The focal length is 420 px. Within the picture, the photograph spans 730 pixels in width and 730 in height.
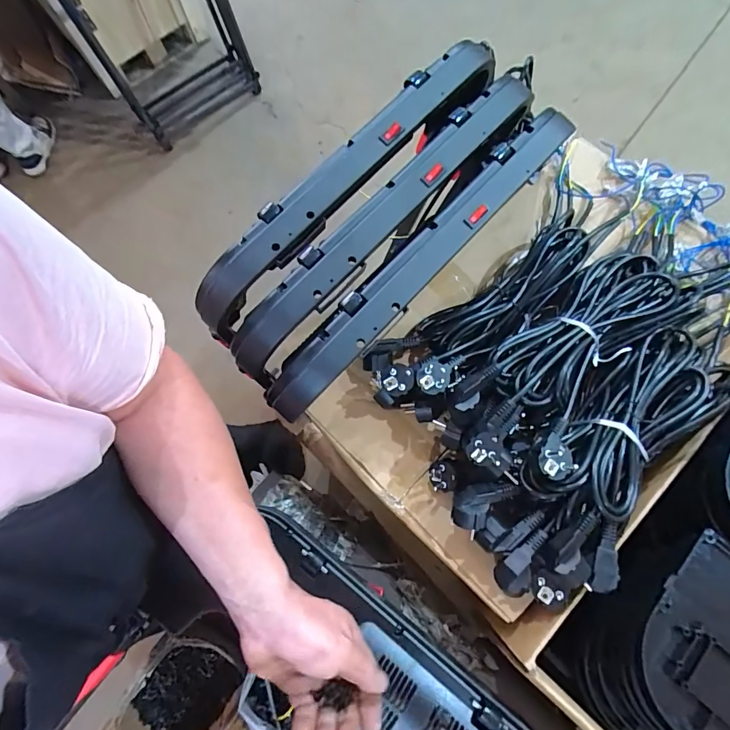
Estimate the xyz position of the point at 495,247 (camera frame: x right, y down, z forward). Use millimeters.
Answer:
(171, -154, 551)

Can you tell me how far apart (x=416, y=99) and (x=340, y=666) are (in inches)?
22.27

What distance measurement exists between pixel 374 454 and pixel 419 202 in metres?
0.286

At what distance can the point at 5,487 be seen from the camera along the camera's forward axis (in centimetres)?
24.2

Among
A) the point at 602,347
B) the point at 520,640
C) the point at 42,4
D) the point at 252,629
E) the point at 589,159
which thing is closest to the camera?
the point at 252,629

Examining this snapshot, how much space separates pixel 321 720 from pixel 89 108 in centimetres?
235.1

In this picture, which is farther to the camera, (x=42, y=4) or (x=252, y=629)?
(x=42, y=4)

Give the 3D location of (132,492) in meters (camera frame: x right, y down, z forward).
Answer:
(-0.228, 0.125, 0.415)

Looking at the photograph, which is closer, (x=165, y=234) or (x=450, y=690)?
(x=450, y=690)

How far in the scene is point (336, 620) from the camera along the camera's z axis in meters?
0.383

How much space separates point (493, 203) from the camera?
0.447 metres

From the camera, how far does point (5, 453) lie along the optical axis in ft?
0.775

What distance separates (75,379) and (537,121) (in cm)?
50.0

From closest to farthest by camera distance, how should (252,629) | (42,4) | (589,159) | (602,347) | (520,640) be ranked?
(252,629) < (520,640) < (602,347) < (589,159) < (42,4)

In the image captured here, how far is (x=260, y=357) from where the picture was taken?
454mm

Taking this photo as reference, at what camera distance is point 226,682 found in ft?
2.125

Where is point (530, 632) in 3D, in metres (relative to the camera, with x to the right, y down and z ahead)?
(0.167, 0.270, 0.424)

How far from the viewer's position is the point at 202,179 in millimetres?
1747

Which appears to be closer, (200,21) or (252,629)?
(252,629)

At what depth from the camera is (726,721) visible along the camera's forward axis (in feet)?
1.223

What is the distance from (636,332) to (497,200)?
219 millimetres

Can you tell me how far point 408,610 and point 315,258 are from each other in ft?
1.394

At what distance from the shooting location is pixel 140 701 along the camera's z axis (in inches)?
24.65
